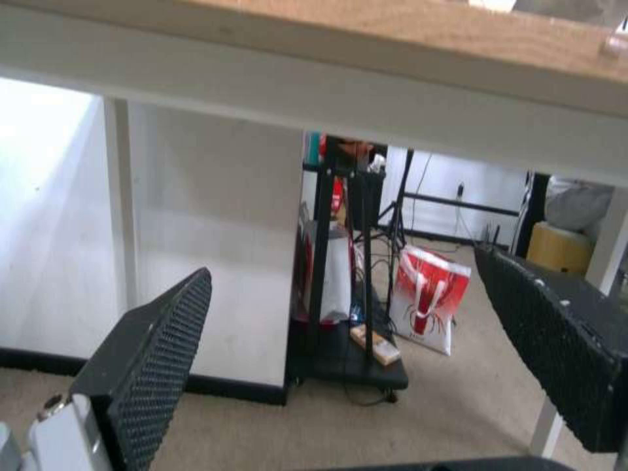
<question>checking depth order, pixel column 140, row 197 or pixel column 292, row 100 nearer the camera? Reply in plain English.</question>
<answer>Going with pixel column 292, row 100.</answer>
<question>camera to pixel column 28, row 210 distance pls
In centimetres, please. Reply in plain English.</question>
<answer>Close to 85.1 centimetres.</answer>
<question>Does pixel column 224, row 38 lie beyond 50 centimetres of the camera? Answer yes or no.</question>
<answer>no</answer>
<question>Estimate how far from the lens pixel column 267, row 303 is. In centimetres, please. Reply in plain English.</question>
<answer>Roughly 92.6 centimetres.</answer>
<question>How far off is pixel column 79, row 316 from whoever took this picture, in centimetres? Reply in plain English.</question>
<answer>That's 92.7 centimetres.</answer>
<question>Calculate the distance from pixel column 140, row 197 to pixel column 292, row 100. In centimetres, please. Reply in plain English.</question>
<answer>About 73.7 centimetres.</answer>
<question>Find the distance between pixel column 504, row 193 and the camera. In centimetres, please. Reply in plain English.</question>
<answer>Maybe 293.5 centimetres.</answer>
